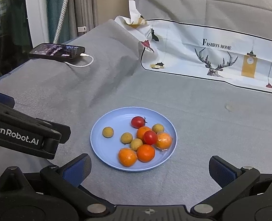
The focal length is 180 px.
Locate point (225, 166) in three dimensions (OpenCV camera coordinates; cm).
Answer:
(5.5, 3.5, 9.9)

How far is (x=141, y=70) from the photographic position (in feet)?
2.286

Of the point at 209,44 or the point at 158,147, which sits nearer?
the point at 158,147

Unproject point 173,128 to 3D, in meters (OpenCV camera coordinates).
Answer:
(0.087, 0.042, 0.421)

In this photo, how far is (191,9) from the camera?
0.650 metres

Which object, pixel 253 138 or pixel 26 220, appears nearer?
pixel 26 220

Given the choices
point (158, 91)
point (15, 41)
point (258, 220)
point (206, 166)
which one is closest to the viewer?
point (258, 220)

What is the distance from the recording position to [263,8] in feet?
1.649

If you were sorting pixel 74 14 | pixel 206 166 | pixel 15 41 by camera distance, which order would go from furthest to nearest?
pixel 15 41 → pixel 74 14 → pixel 206 166

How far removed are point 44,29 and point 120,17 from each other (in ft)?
2.129

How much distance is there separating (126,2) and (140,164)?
95.4 cm

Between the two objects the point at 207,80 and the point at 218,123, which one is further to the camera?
the point at 207,80

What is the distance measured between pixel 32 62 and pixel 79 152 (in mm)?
255

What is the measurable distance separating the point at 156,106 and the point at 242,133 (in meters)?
0.259

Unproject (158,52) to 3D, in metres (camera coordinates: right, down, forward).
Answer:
(0.099, -0.259, 0.774)

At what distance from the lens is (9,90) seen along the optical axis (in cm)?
32.5

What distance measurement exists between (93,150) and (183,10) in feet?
2.119

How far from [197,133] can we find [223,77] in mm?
348

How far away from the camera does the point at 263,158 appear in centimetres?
35.7

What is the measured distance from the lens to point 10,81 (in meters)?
0.340

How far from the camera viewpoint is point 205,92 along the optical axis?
1.927ft

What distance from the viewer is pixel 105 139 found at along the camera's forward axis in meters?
0.420

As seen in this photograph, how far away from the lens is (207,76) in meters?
0.670
